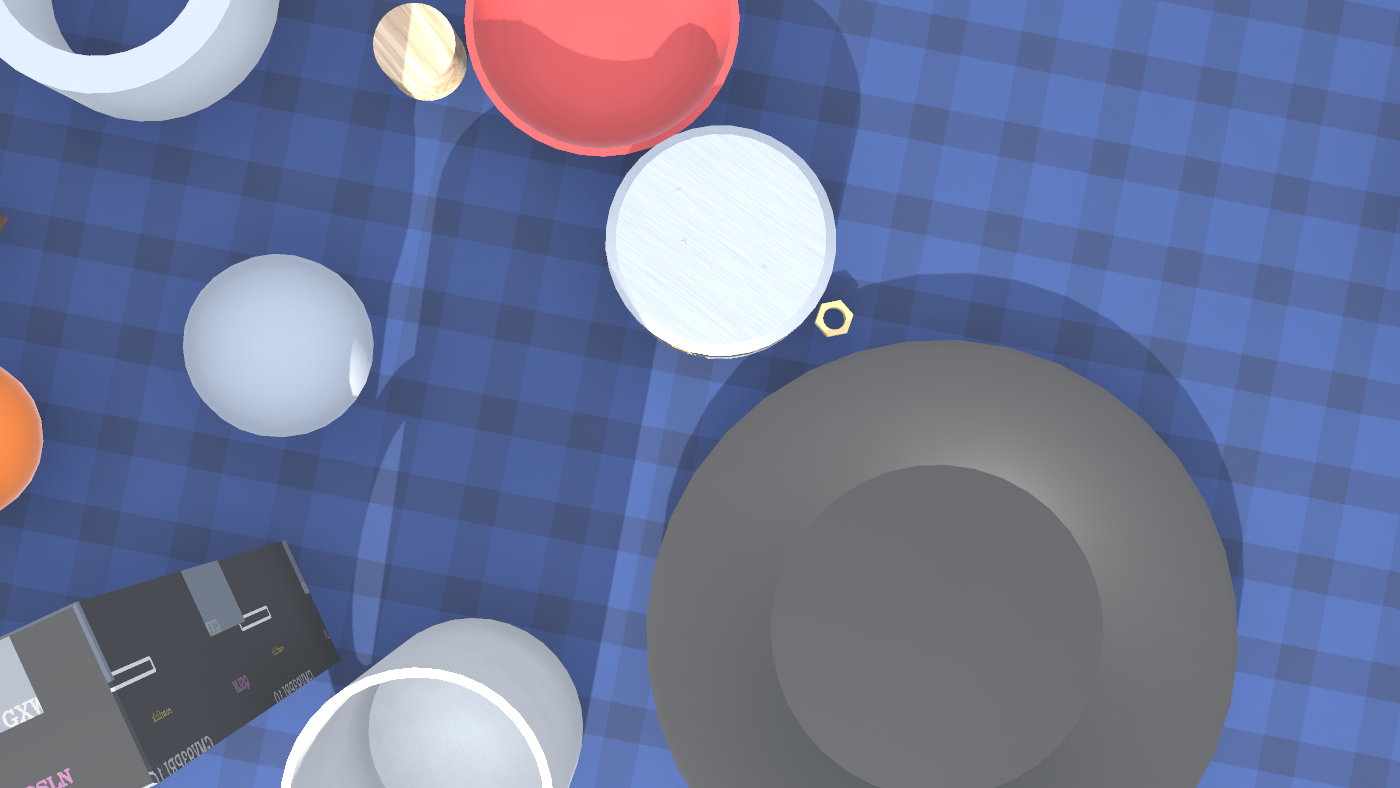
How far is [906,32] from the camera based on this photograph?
1.827 feet

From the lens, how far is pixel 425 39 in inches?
20.88

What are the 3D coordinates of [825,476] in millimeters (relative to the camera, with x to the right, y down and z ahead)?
(48, 32, 547)

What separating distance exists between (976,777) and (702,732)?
0.11 meters

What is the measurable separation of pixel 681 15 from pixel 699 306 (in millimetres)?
119

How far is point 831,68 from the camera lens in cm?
55.7

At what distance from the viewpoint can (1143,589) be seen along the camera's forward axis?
544 mm

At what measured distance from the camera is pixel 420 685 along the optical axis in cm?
54.9

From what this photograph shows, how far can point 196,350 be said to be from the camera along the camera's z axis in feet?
1.63

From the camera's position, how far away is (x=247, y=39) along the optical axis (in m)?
0.54

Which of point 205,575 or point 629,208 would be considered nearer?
point 205,575

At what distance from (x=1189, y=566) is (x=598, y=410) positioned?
23.3 centimetres

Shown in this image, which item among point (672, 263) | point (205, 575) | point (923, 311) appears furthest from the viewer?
point (923, 311)

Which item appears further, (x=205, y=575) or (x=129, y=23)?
(x=129, y=23)

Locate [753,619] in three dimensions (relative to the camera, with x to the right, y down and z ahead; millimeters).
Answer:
(21, 86, 547)

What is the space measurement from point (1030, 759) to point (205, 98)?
0.41 m

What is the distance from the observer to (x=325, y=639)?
546 mm
